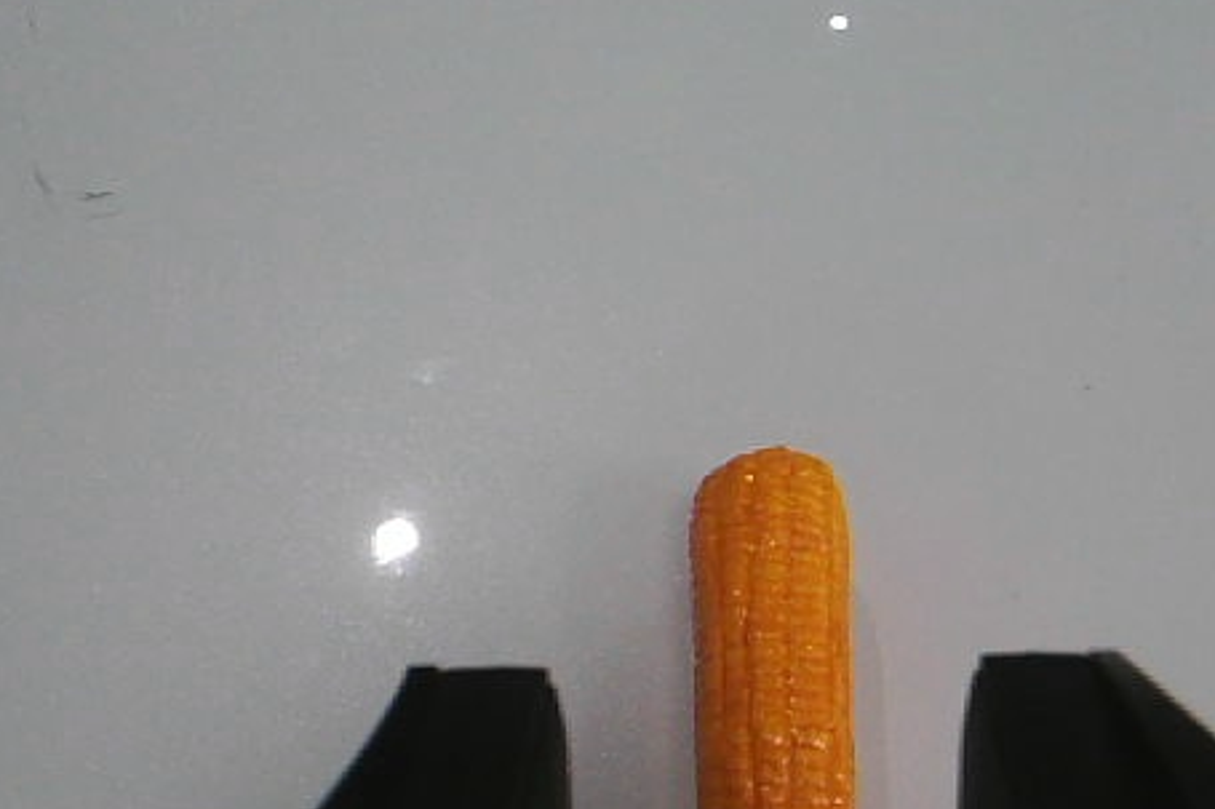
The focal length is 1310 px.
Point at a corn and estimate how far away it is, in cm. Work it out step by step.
Position in the image: (767, 537)
Edge pixels: (698, 717), (851, 713)
Size in pixels = √((851 - 698)² + (717 - 713)²) = 153 px
Physical size ≈ 3.7 cm
Distance = focal length × physical size / size in pixels = 1310 × 3.7 / 153 = 31.7 cm
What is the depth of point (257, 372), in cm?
42.3
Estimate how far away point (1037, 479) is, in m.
0.412
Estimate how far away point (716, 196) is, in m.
0.480
